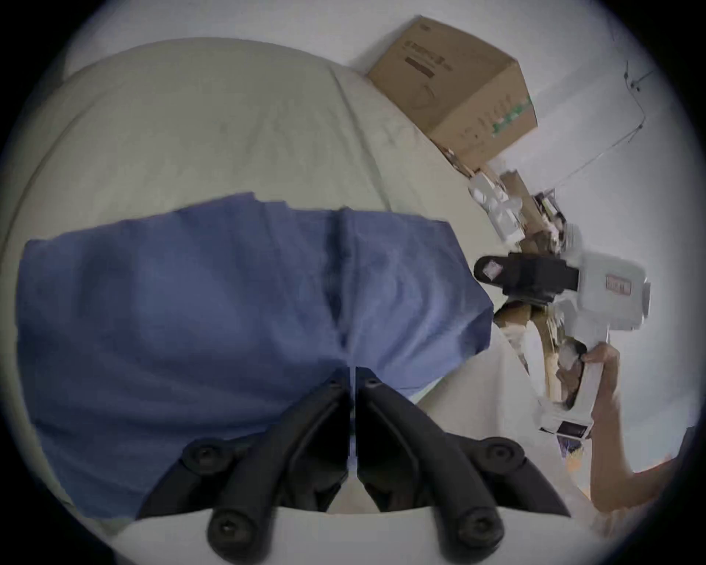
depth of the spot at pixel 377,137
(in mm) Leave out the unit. 326
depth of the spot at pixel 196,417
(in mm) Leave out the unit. 75
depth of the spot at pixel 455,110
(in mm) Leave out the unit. 506
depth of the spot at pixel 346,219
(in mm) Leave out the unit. 172
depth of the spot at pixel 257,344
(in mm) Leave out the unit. 102
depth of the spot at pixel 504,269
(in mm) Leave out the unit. 198
